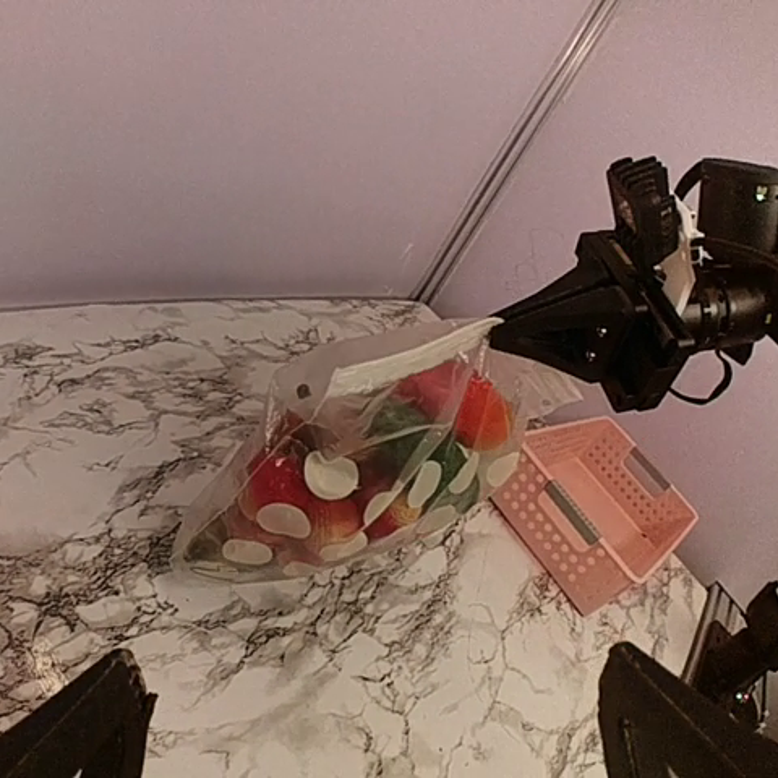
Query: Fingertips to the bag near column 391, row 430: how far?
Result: The gap is 7.3 inches.
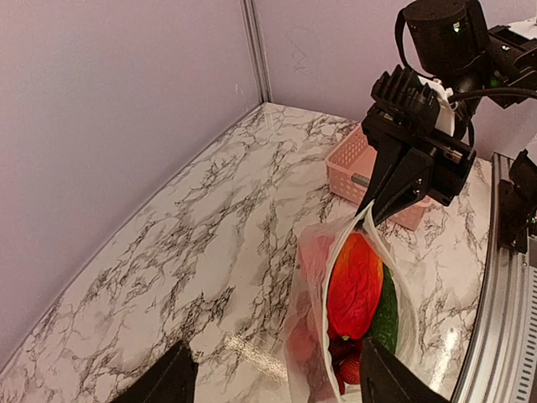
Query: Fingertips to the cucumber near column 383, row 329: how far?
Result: The gap is 6.9 inches.
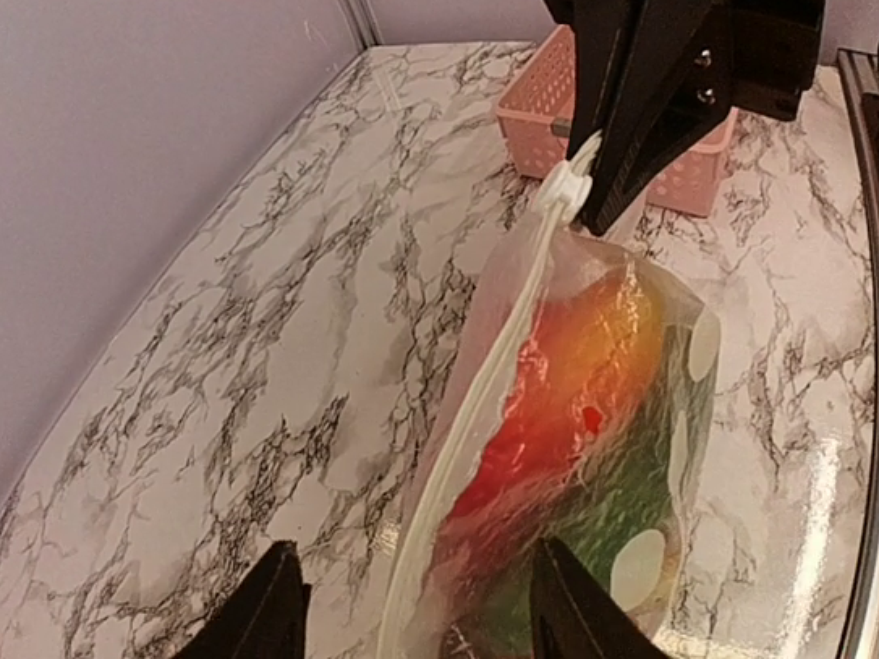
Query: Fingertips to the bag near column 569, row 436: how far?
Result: The gap is 2.7 inches.
